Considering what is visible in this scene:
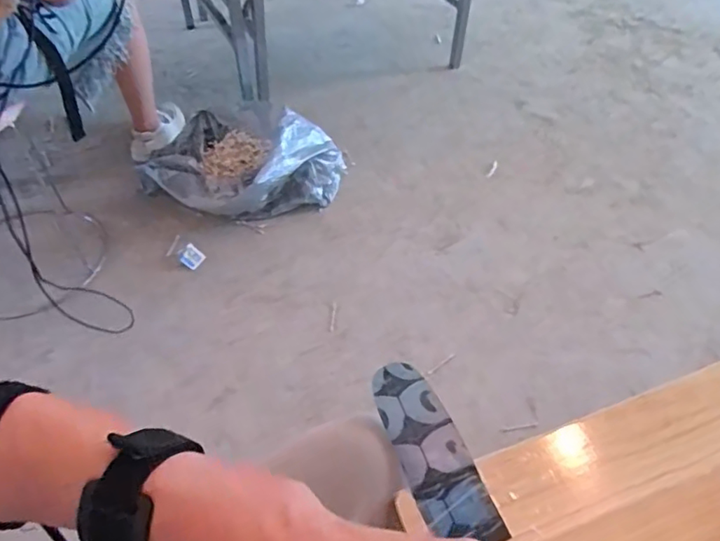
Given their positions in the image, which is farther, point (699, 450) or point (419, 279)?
point (419, 279)

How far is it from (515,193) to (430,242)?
0.321m

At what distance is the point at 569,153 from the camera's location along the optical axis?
5.370 feet

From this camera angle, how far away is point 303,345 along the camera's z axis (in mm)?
1166

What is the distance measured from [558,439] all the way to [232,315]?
2.786ft

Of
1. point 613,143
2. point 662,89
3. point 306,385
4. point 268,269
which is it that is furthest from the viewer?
point 662,89

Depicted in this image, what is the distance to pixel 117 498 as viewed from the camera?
24.0cm

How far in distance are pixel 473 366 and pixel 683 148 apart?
42.69 inches

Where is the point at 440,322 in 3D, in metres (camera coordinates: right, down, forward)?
(0.183, 0.116, 1.233)

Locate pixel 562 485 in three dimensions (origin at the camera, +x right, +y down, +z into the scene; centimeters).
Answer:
(17.5, 18.5, 47.1)

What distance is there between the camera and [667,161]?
163.2 cm

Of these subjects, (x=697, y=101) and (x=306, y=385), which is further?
(x=697, y=101)

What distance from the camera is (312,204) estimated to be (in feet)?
4.667

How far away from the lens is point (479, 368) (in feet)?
3.753

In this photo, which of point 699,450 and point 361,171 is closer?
point 699,450

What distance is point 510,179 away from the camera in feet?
5.105

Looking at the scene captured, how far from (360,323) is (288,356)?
0.177 m

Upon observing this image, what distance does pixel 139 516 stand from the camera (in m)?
0.240

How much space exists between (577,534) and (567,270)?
0.957 m

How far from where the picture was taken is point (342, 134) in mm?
1636

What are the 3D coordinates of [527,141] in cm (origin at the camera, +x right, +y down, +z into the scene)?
(51.0, -39.3, 166.1)

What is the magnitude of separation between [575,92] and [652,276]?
0.800 m

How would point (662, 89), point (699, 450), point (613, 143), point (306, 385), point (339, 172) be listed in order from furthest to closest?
point (662, 89), point (613, 143), point (339, 172), point (306, 385), point (699, 450)
